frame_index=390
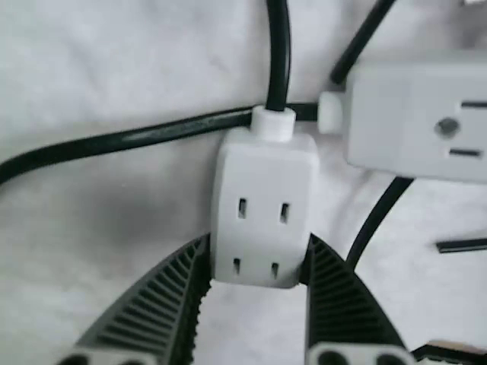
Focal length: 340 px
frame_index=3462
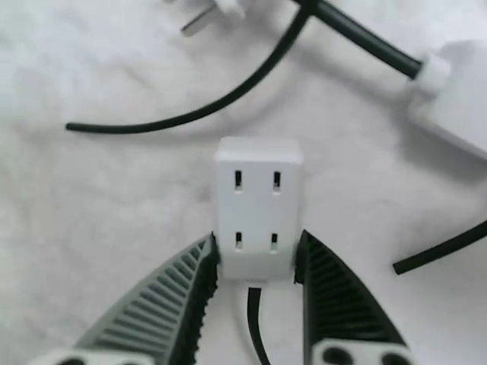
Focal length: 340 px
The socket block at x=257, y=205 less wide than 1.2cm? No.
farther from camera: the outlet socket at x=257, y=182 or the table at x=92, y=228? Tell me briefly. The table sits farther back.
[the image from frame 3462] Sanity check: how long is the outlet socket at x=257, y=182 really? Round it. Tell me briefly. About 5cm.
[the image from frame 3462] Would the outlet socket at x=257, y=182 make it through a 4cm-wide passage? Yes.
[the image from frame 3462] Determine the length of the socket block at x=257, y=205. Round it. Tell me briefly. 5cm or so.
